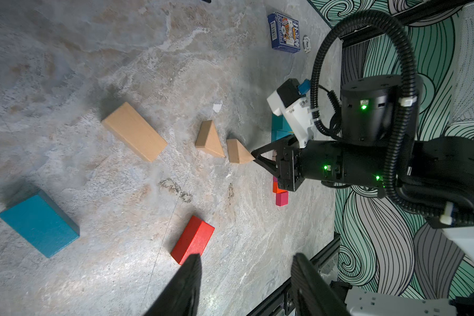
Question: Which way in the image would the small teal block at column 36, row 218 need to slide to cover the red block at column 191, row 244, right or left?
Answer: Right.

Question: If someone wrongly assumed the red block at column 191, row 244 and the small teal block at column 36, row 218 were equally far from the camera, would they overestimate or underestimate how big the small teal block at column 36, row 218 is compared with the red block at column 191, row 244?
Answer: Overestimate.

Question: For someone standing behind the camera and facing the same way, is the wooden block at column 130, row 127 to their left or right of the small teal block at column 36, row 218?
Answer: Right.

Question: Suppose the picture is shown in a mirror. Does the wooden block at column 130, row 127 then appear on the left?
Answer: No.

